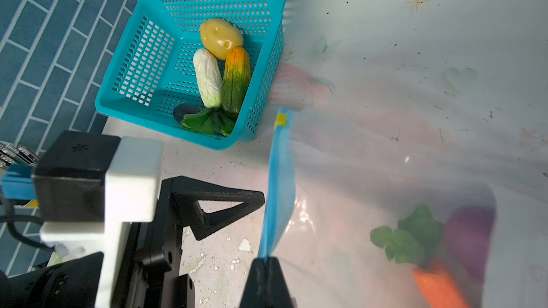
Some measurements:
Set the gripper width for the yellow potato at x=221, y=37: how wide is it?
6.5 cm wide.
